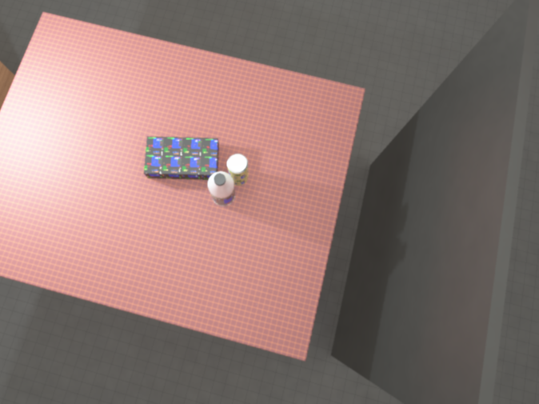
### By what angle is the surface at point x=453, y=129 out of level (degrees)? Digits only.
90

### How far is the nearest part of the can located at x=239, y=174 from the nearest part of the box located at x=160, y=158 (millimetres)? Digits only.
34

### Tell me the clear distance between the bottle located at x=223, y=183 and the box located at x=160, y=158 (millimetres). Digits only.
13

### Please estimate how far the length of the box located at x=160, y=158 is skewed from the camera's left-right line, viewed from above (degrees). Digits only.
1

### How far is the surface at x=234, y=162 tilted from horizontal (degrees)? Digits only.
1

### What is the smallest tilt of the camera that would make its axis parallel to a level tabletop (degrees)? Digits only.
77

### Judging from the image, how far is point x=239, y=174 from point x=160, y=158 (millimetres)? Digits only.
240

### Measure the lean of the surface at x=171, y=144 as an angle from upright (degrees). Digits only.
90

